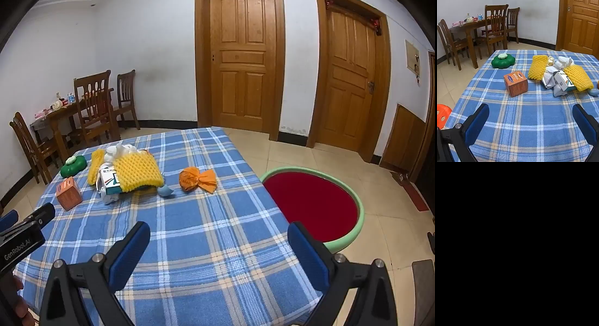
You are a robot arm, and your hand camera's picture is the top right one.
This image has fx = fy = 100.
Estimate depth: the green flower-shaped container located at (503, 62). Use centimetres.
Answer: 35.3 centimetres
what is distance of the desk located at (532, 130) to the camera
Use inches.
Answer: 7.0 inches
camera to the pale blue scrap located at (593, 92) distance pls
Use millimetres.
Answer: 239 millimetres
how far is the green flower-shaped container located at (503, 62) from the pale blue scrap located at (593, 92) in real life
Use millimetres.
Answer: 321 millimetres
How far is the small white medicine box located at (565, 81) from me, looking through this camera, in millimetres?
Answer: 227 millimetres
